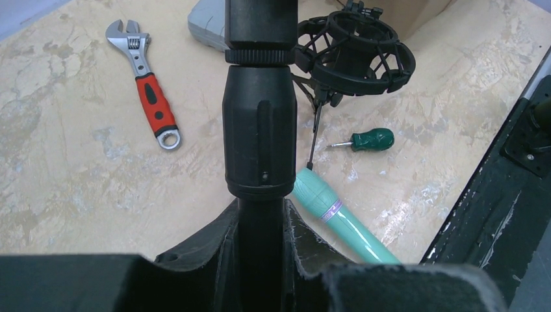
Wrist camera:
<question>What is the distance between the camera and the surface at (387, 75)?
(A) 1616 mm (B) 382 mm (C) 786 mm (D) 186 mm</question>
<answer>(D) 186 mm</answer>
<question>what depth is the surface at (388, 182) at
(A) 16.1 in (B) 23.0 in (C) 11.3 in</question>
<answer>(A) 16.1 in</answer>
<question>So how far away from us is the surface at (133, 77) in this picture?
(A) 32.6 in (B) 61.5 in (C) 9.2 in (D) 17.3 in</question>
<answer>(D) 17.3 in</answer>
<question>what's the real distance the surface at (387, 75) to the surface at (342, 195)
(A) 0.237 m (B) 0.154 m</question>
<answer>(A) 0.237 m</answer>
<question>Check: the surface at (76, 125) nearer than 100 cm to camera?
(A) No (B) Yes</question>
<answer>(B) Yes</answer>
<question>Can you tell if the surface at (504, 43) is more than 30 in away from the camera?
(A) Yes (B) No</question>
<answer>(B) No</answer>
